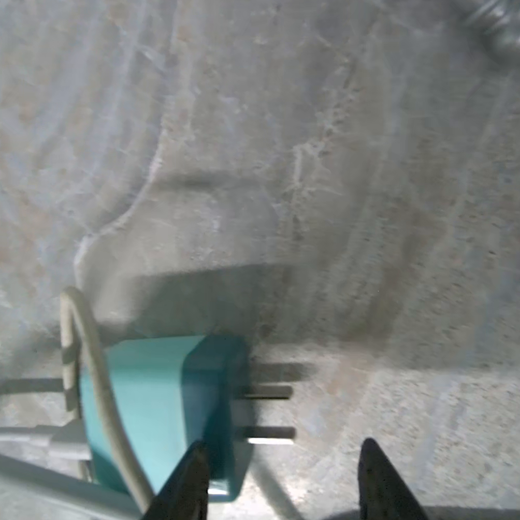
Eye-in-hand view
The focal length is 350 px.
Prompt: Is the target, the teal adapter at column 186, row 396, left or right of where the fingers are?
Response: Left.

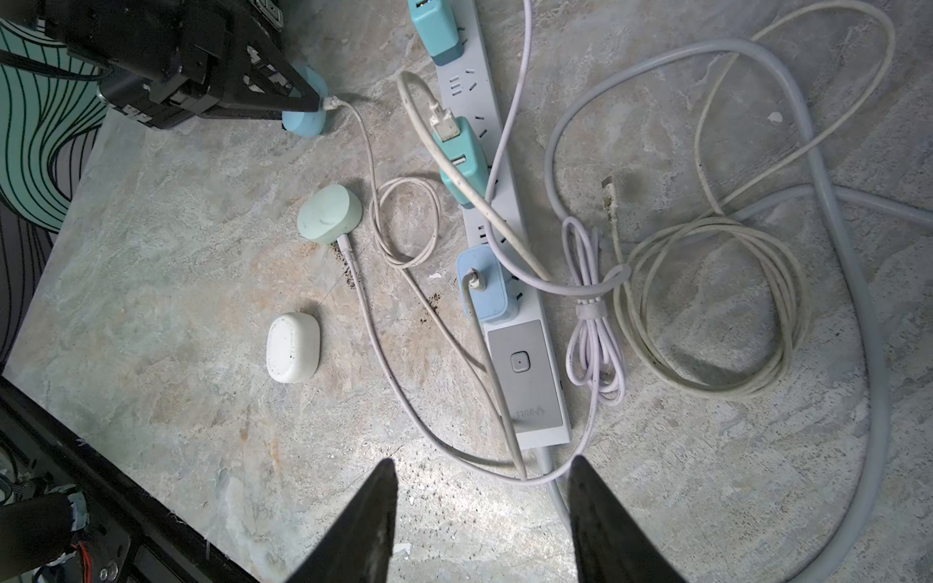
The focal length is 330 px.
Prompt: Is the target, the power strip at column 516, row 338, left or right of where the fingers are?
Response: Right.

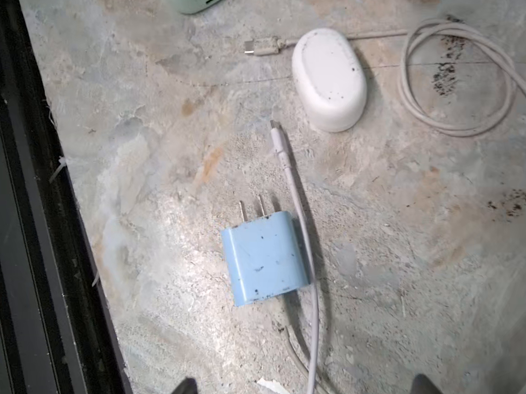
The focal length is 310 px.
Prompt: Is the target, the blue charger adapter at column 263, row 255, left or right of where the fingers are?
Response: Left.

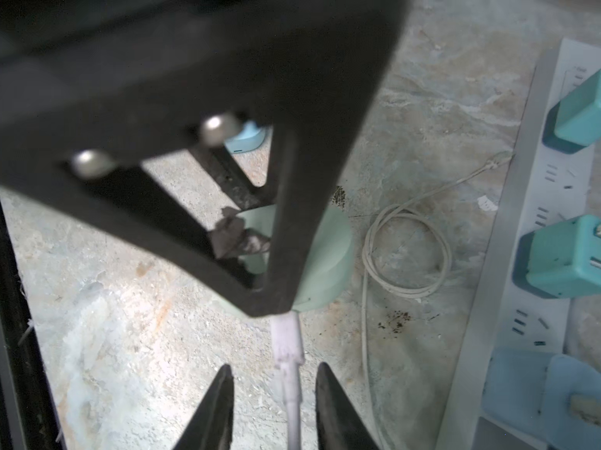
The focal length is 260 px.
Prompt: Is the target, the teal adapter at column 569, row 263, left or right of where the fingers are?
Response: Right.

